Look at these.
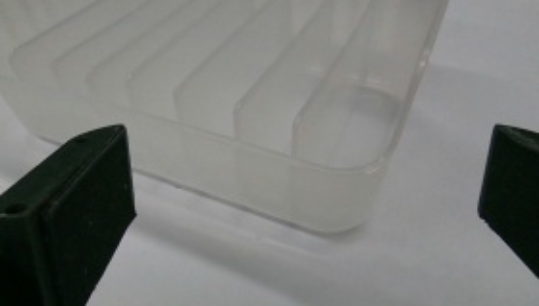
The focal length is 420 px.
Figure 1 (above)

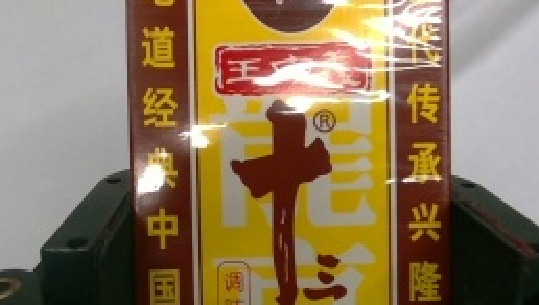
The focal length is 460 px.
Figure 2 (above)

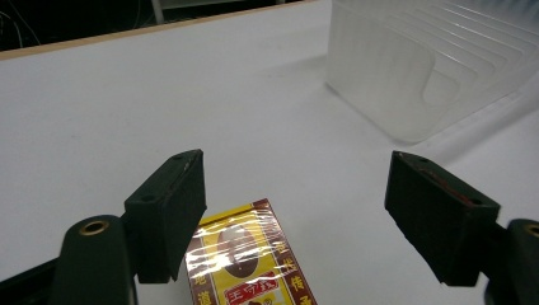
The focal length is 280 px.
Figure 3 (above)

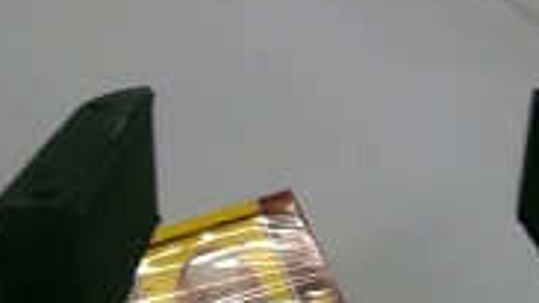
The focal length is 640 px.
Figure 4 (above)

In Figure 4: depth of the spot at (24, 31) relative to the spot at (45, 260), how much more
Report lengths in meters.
0.182 m.
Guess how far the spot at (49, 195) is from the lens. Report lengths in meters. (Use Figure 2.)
0.172 m.
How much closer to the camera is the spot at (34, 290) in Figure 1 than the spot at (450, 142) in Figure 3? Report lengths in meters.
0.200 m.
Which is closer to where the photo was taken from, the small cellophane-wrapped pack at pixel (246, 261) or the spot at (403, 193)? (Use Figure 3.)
The spot at (403, 193).
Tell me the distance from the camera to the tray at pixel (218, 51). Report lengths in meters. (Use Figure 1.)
0.196 m.
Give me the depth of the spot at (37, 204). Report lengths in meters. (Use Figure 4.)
0.070 m.
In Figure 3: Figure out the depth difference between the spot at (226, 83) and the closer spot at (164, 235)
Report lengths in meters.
0.245 m.
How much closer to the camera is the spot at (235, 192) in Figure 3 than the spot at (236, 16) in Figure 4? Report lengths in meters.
0.048 m.
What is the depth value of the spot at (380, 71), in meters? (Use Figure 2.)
0.087 m.
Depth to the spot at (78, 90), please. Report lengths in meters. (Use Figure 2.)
0.198 m.
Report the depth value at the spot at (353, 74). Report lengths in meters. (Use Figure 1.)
0.233 m.
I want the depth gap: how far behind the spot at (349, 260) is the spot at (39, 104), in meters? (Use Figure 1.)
0.030 m.
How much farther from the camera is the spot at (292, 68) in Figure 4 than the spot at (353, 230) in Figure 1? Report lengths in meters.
0.047 m.
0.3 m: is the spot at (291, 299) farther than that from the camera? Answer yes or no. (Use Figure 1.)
No.
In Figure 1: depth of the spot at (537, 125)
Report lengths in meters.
0.245 m.
